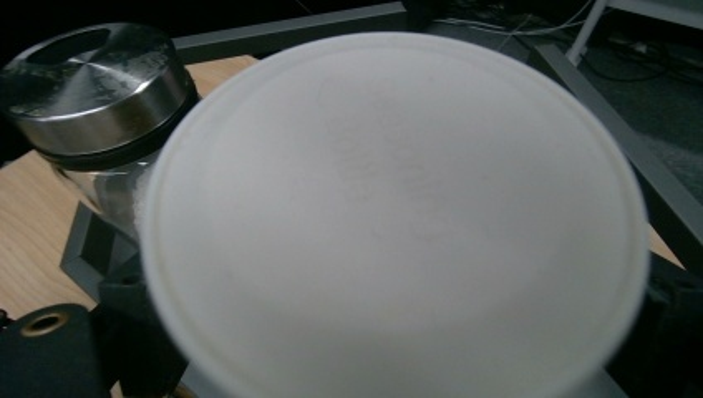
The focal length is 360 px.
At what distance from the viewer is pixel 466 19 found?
1868 mm

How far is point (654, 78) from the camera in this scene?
1629 mm

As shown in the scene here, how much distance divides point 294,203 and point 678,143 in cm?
185.4

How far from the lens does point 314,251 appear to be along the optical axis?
6.7cm

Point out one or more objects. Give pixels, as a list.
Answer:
- white-lidded jar [398,216]

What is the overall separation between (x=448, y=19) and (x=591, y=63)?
72.2 centimetres

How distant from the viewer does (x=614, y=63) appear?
5.585 feet

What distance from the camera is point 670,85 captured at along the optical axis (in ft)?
5.25

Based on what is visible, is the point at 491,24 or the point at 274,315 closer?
the point at 274,315

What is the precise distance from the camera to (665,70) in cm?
166.4

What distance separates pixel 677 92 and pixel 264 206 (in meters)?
2.14

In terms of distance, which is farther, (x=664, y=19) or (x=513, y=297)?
(x=664, y=19)

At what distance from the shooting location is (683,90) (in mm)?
1577

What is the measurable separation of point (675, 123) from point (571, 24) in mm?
676

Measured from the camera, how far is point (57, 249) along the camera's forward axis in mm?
333

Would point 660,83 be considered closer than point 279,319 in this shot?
No

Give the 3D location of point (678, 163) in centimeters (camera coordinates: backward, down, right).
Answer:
(-133.1, -13.1, 122.0)

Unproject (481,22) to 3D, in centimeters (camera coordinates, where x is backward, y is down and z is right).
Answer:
(-184.6, -90.8, 67.3)
